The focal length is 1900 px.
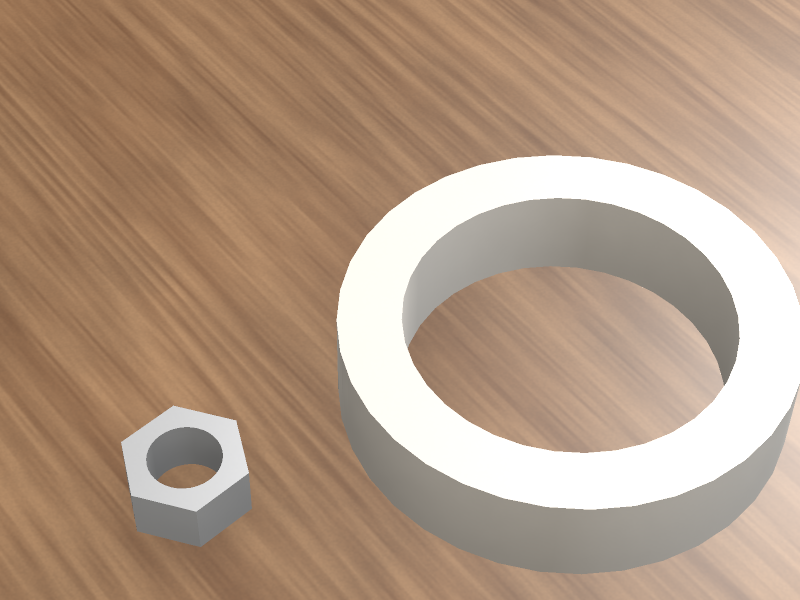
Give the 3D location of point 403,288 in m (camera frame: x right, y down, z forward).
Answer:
(0.001, -0.003, 0.433)

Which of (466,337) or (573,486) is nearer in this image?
(573,486)

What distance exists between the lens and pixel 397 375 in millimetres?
415

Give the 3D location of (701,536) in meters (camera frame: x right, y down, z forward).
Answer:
(0.066, 0.052, 0.413)

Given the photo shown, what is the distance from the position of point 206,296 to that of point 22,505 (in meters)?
0.072

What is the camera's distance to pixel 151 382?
17.50 inches

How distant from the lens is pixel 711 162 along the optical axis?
0.495 metres

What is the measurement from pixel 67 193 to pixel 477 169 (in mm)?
107

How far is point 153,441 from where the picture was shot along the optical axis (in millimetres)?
416

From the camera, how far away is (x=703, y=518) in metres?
0.407

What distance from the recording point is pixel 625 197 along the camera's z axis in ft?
1.485

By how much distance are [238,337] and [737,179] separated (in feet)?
0.451

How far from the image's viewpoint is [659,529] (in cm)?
40.2

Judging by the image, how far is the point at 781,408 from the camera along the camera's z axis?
41.0 centimetres

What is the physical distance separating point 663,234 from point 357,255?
0.073m

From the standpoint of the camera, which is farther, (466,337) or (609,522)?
(466,337)
